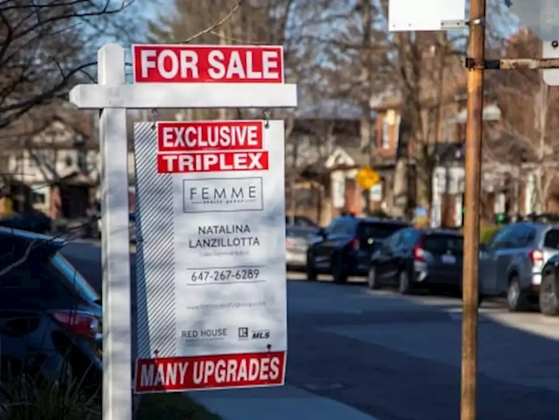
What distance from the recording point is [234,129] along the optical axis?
6.51m

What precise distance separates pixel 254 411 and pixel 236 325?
4.45m

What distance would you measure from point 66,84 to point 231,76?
4.60 ft

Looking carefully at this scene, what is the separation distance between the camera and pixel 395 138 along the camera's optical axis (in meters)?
57.9

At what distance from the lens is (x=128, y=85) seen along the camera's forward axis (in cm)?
641

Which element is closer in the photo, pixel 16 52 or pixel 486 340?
pixel 16 52

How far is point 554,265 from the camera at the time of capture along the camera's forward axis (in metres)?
21.0

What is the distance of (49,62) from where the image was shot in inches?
723

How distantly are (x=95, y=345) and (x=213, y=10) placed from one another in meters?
28.1

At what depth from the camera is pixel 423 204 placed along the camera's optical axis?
41.0 meters

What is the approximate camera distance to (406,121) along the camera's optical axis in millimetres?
52363

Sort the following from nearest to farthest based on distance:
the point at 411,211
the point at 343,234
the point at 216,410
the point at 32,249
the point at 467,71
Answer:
the point at 467,71 < the point at 32,249 < the point at 216,410 < the point at 343,234 < the point at 411,211

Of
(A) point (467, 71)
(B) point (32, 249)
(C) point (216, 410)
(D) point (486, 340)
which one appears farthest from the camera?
(D) point (486, 340)

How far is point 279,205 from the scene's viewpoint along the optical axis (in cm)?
662

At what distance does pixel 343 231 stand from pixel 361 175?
27.4 ft

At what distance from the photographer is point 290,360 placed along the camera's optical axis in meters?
15.2

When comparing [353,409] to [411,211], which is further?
[411,211]

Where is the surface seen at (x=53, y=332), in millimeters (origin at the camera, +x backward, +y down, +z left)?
(-8352, 836, 1540)

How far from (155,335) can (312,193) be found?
59.7m

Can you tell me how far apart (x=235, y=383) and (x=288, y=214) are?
50626 mm

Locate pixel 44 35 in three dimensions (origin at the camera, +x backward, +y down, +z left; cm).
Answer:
(-1001, -143, 192)

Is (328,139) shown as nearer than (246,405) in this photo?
No

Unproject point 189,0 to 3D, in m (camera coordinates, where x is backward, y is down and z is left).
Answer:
(-37.45, -6.42, 2.76)
